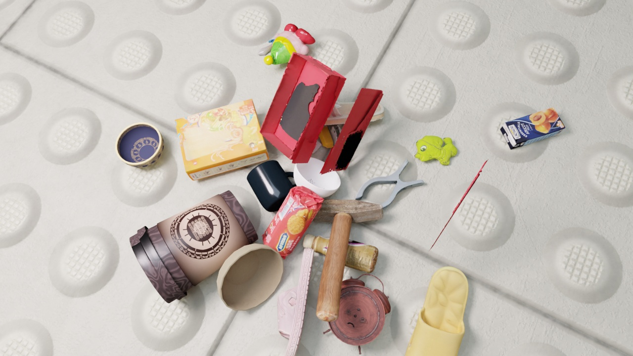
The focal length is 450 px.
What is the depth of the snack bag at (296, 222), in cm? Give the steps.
Endpoints: (310, 189), (273, 249)
Real span ≈ 15.5 cm
Span in the image = √((310 - 273)² + (249 - 189)²) = 70 px
Distance from the camera = focal length × real span / span in the image = 450 × 15.5 / 70 = 99.6 cm
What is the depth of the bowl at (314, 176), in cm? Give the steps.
Endpoints: (294, 166), (339, 187)
Real span ≈ 11.6 cm
Span in the image = √((339 - 294)² + (187 - 166)²) = 50 px
Distance from the camera = focal length × real span / span in the image = 450 × 11.6 / 50 = 104.4 cm
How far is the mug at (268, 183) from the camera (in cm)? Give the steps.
Endpoints: (292, 172), (265, 209)
Real span ≈ 10.8 cm
Span in the image = √((292 - 265)² + (209 - 172)²) = 46 px
Distance from the camera = focal length × real span / span in the image = 450 × 10.8 / 46 = 105.7 cm
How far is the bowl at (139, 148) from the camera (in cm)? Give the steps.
Endpoints: (115, 145), (163, 145)
Real span ≈ 11.8 cm
Span in the image = 163 - 115 = 48 px
Distance from the camera = focal length × real span / span in the image = 450 × 11.8 / 48 = 110.6 cm
